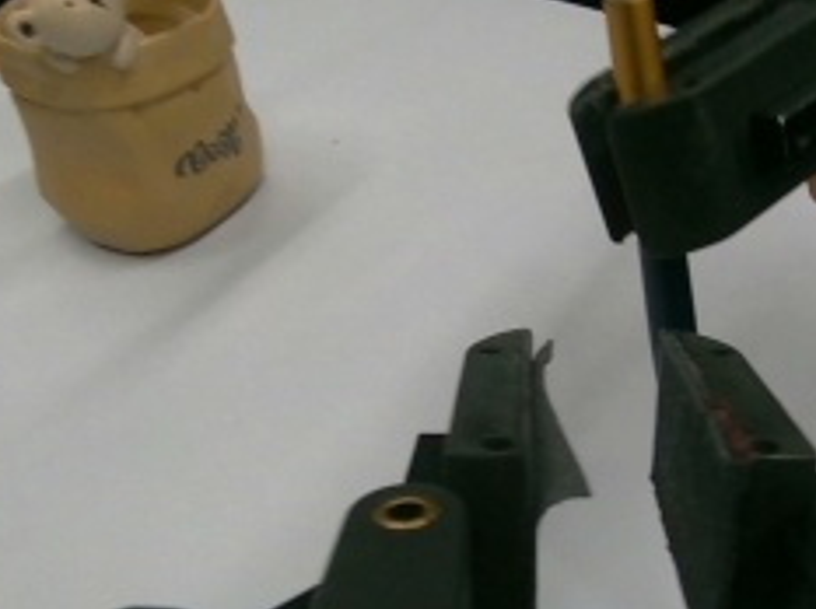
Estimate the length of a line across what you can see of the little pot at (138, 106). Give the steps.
Real size ≈ 7.7 cm
Edge pixels: (23, 124), (234, 48)
Size in the image = sqrt((234 - 23)^2 + (124 - 48)^2) = 224 px
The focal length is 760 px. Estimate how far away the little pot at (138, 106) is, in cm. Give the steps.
Distance from the camera = focal length * real size / size in the image = 760 * 7.7 / 224 = 26.1 cm
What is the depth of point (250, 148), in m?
0.307
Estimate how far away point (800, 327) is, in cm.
28.0
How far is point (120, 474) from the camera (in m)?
0.227
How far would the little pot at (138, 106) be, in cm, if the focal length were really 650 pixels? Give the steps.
Distance from the camera = focal length * real size / size in the image = 650 * 7.7 / 224 = 22.3 cm
